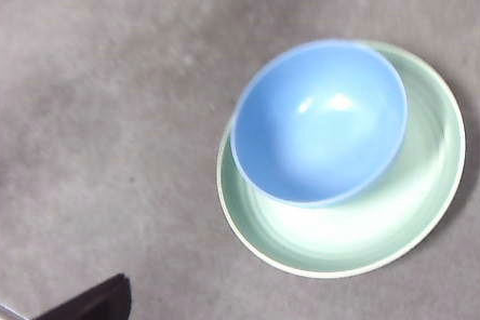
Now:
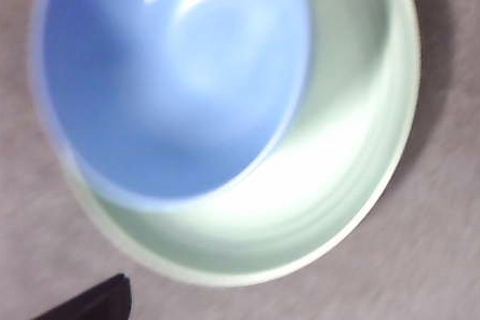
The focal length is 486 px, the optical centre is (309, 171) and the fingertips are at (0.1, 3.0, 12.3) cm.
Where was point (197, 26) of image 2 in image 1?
[325, 127]
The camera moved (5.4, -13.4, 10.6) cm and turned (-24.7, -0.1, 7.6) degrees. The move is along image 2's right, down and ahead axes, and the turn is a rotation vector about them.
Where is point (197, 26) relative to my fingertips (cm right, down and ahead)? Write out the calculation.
Same point in image 1: (325, 127)
Lens distortion: small
Corrected for the turn = (325, 127) rotated by (24.7, 0.1, -7.6) degrees = (306, -110)
Parallax in y = -110 − 26 = -136 px
Pixels from centre = -110 − 171 = -281 px
Depth = (focal length × move down − pixels from centre × move ahead) / parallax = (486 × (-13.4) − (-281) × 10.6) / (-136) = (-6512.4 − (-2978.6)) / (-136) = -3533.8 / (-136) = 26.0 cm
Right of the camera = (x − centre x) × depth / focal length = (197 − 309) × 26.0 / 486 = -6.0 cm
Down from the camera = (y − centre y) × depth / focal length = (26 − 171) × 26.0 / 486 = -7.8 cm
From the fingertips = (right, down, depth) − fingertips = (-6.0, -7.8, 26.0) − (0.1, 3.0, 12.3) = (-6.1, -10.8, 13.7) cm
Is that point where the fingertips would close? no
